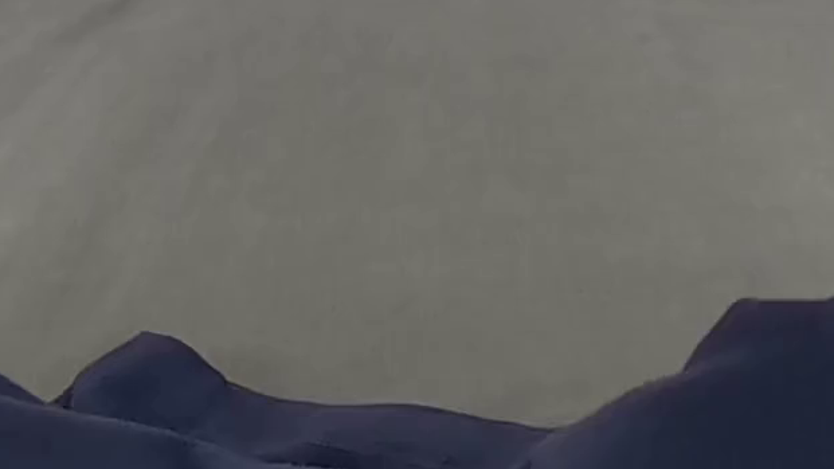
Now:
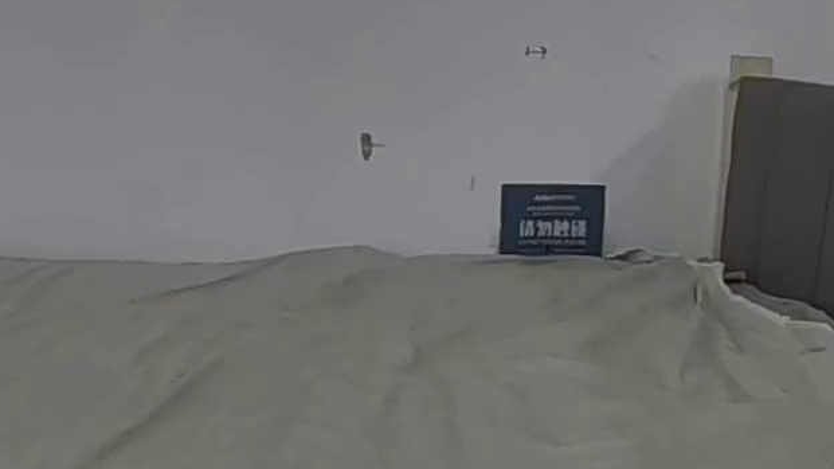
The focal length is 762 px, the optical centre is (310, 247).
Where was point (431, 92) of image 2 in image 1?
out of view
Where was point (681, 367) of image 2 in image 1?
out of view
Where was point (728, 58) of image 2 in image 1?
out of view
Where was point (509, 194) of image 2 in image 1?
out of view
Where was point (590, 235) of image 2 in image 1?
out of view
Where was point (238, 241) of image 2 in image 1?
out of view
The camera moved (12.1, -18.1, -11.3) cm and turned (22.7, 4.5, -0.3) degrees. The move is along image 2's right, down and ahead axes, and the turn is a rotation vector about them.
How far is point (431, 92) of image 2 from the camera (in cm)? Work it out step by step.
In image 1: out of view, so can't triangulate
Depth ≈ 119.4 cm
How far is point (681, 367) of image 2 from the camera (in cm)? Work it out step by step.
In image 1: out of view, so can't triangulate
Depth ≈ 72.2 cm
